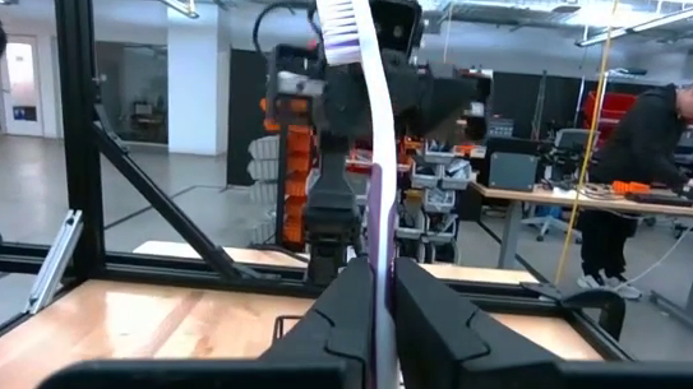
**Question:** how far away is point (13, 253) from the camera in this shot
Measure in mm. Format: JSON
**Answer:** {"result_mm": 637}

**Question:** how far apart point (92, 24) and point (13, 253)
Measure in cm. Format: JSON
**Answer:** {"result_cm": 38}

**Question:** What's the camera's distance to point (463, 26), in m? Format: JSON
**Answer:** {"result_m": 4.51}

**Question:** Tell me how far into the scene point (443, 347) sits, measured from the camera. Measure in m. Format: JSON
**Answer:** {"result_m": 0.06}

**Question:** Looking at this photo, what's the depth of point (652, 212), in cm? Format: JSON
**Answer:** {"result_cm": 207}

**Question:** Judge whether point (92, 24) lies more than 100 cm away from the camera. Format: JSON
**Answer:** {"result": false}

